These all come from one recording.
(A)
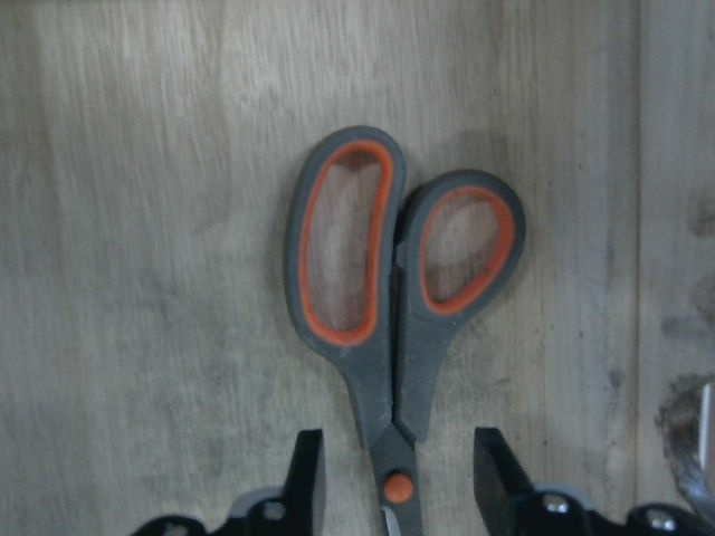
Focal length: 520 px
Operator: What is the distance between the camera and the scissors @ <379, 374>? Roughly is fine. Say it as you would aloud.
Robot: seventeen centimetres
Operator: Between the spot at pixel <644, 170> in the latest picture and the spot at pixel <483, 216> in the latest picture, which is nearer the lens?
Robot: the spot at pixel <644, 170> in the latest picture
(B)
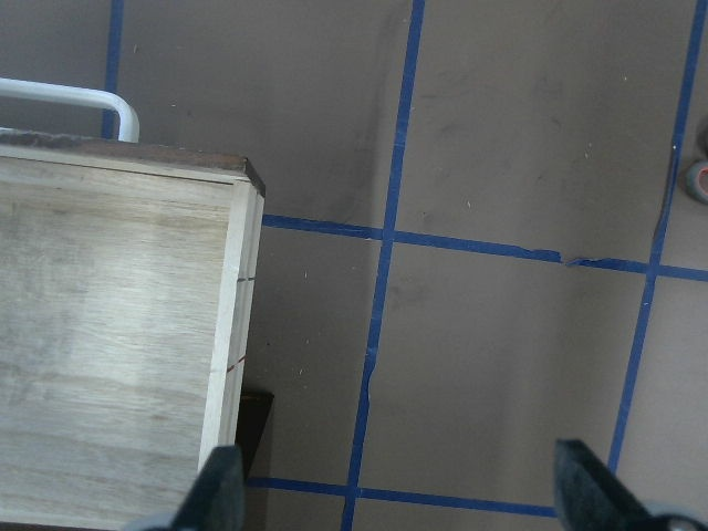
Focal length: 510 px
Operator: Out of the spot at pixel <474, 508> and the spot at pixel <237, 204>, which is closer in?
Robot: the spot at pixel <237, 204>
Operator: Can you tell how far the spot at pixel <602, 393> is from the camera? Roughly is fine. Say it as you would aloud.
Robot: forty-seven centimetres
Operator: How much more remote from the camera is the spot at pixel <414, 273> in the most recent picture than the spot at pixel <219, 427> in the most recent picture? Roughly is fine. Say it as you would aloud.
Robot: sixteen centimetres
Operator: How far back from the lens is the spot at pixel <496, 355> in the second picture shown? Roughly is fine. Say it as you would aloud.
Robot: forty-six centimetres
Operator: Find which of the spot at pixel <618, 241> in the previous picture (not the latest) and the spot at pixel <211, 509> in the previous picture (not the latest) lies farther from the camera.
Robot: the spot at pixel <211, 509> in the previous picture (not the latest)
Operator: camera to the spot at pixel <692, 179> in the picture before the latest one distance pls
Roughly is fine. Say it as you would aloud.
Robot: twelve centimetres
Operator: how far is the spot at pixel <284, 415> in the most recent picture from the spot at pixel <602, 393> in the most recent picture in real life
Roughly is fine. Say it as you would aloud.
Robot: twenty-nine centimetres
